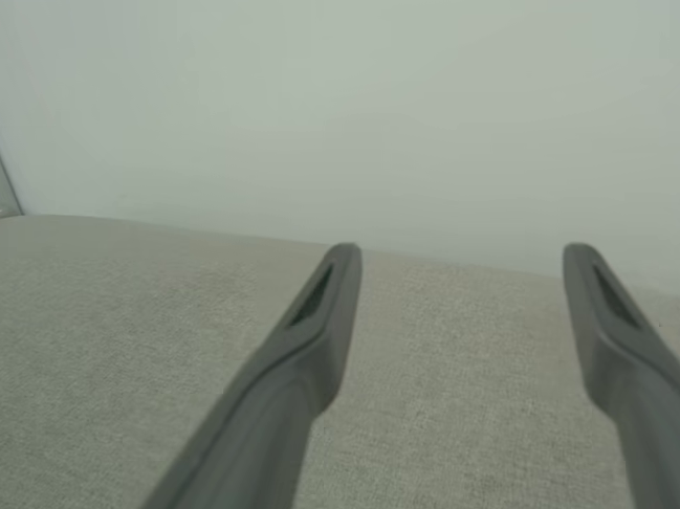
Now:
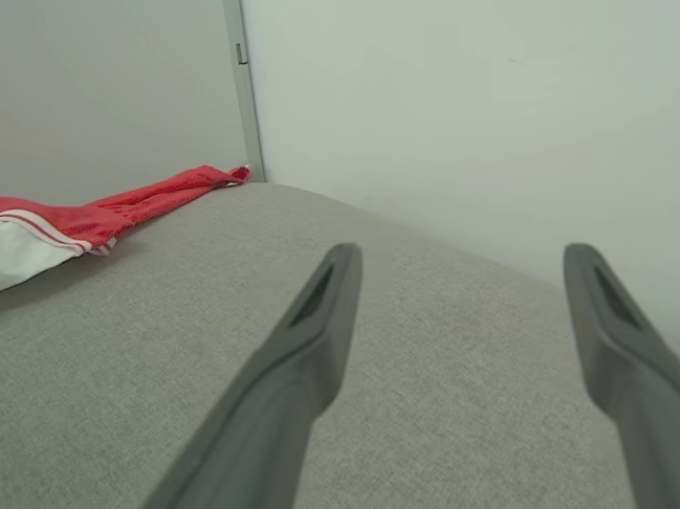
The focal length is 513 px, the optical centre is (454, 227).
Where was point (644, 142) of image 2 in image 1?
[375, 109]
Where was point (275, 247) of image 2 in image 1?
[23, 266]
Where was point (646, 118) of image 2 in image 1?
[371, 88]
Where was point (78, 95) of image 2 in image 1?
out of view
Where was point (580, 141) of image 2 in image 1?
[325, 118]
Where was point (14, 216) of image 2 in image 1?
out of view
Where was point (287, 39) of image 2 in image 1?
[16, 66]
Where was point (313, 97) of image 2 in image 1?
[60, 123]
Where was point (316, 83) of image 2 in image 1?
[59, 107]
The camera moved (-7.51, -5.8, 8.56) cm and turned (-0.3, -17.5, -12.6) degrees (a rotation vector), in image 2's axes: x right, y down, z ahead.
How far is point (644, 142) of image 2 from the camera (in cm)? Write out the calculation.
Match in image 1: (375, 109)
Lens distortion: small
Corrected for the turn = (375, 109) rotated by (0.3, 17.5, 12.6) degrees = (560, 108)
Parallax in x = 560 - 644 = -84 px
Pixels from centre = 560 - 454 = 106 px
Depth = (focal length * move right - pixels from centre * move ahead) / parallax = (513 * (-7.51) - 106 * 8.56) / (-84) = (-3852.63 - 907.36) / (-84) = -4759.99 / (-84) = 56.7 cm
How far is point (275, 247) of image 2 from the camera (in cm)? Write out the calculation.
Match in image 1: (23, 266)
Lens distortion: too large to triangulate
Estimated depth: about 49.1 cm
